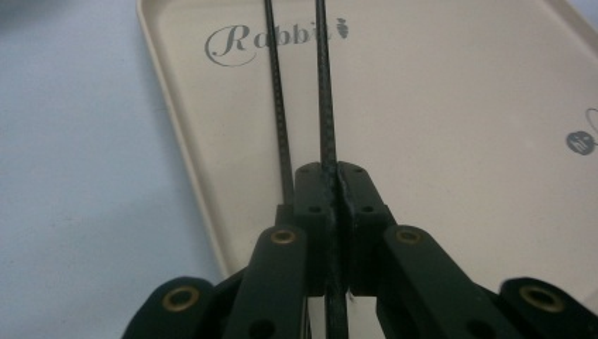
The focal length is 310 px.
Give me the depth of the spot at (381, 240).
2.9 inches

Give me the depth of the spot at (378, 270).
2.9 inches

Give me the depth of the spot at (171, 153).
5.7 inches

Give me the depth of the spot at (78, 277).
4.5 inches

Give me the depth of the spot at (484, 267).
6.3 inches

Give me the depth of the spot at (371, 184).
3.6 inches

